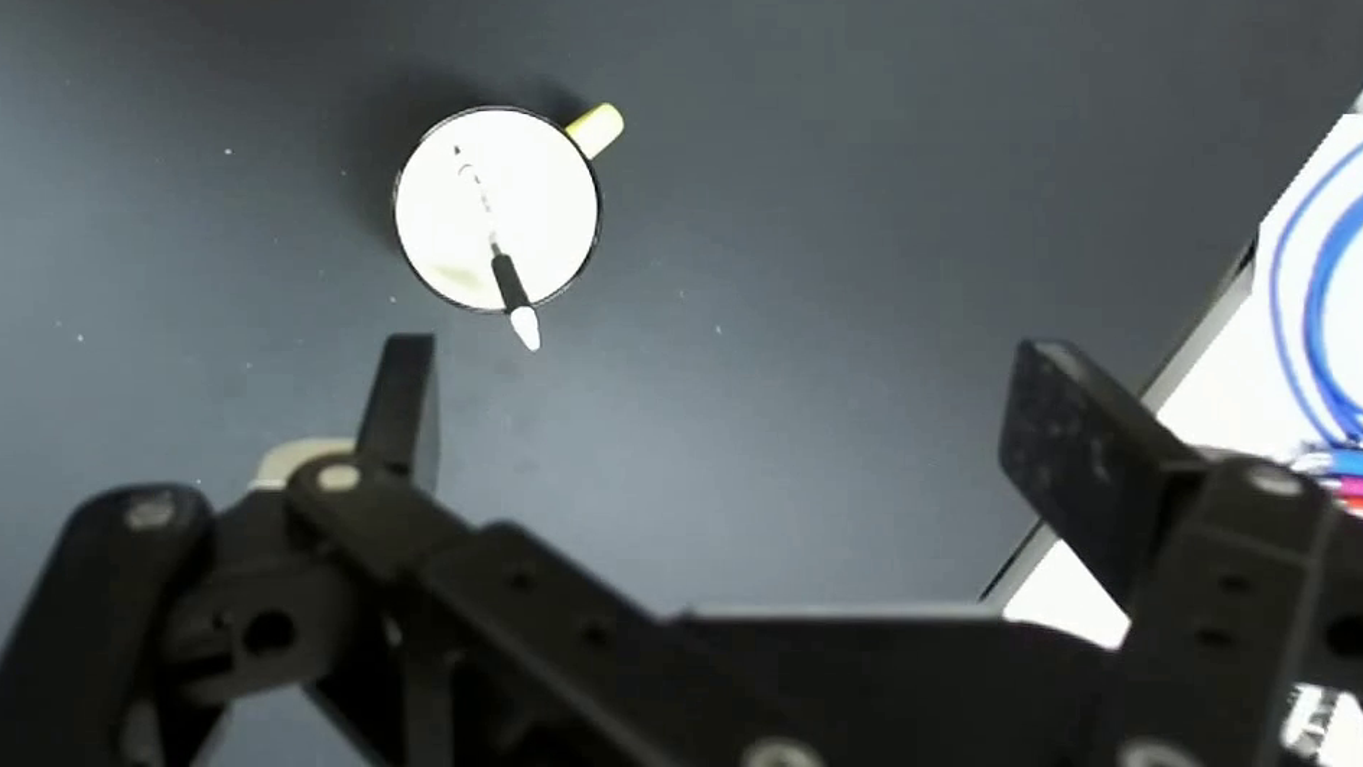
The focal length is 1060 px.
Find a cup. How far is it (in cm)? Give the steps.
Position in the image: (495, 184)
Endpoints: (394, 212), (599, 207)
Size in pixels = sqrt((599 - 394)^2 + (212 - 207)^2) = 205 px
Physical size ≈ 9.4 cm
Distance = focal length * physical size / size in pixels = 1060 * 9.4 / 205 = 48.6 cm
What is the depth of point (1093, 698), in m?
0.077
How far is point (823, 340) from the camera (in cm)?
59.4
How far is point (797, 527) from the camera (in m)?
0.594
